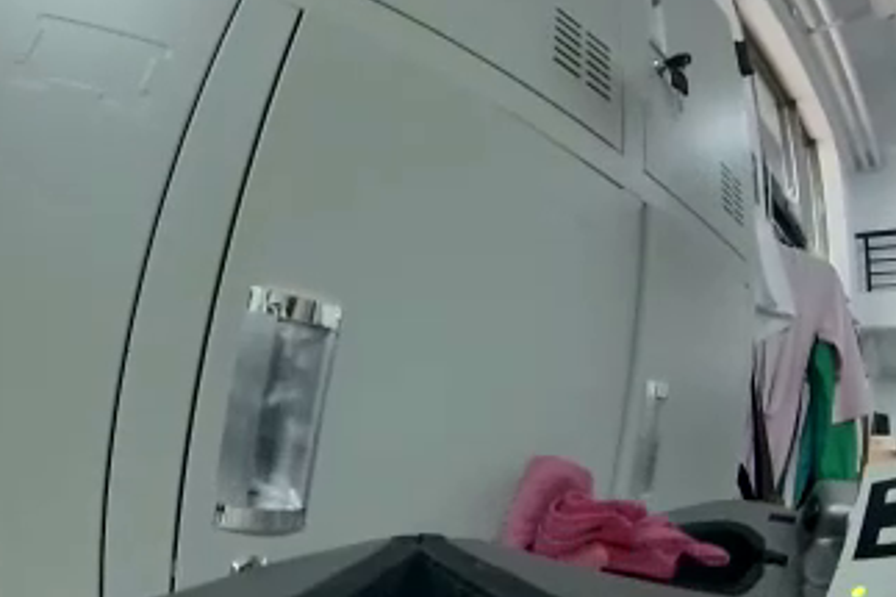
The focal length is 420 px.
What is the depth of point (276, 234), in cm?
17.9
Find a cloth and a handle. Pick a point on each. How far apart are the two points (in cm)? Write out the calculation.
Cloth: at (597, 523), depth ≈ 17.8 cm
Handle: at (278, 409), depth ≈ 18.0 cm
Difference across the image ≈ 15.7 cm
Depth difference = 18.0 − 17.8 = 0.2 cm
Total distance = √(difference across the image² + depth difference²) = √(15.7² + 0.2²) = 15.7 cm
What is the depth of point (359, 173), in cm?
19.7
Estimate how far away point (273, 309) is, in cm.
17.9
